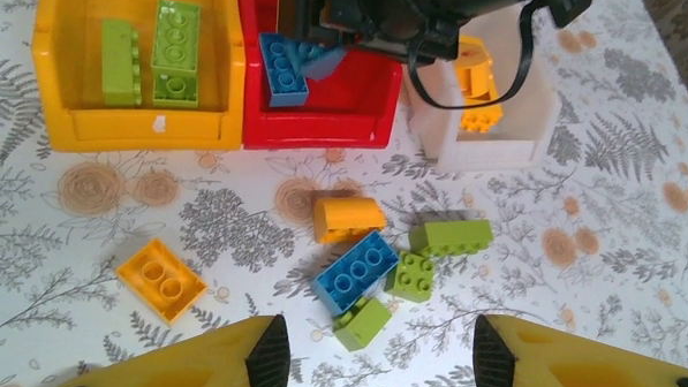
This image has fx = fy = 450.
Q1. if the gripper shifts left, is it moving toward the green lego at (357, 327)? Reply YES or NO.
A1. YES.

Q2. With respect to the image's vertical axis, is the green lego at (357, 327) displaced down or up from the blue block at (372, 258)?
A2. Down.

